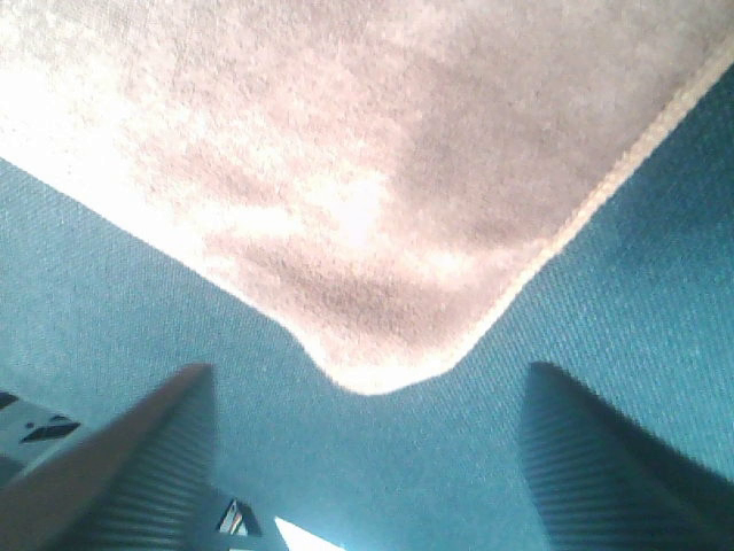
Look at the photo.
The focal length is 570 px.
camera proximity the point at (x=273, y=113) vs the point at (x=716, y=103) ... point at (x=716, y=103)
camera proximity the point at (x=252, y=321) vs the point at (x=221, y=493) ... point at (x=252, y=321)
camera proximity the point at (x=294, y=513) vs the point at (x=368, y=162) ... point at (x=368, y=162)
